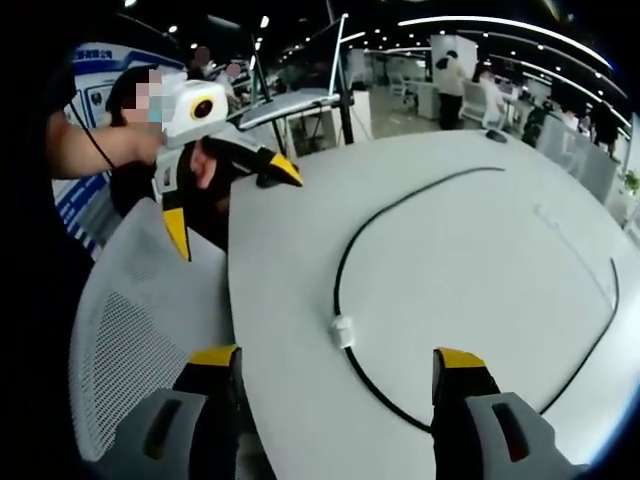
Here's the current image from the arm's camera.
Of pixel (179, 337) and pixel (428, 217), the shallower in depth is pixel (179, 337).
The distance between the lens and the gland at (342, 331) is 18.7 cm.
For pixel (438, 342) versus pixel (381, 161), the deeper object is pixel (381, 161).
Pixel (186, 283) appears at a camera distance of 24.2 cm.
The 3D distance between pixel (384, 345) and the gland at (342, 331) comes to 4.6 cm.
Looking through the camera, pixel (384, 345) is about 18.8 cm away.
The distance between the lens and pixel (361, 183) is 39.3 cm.
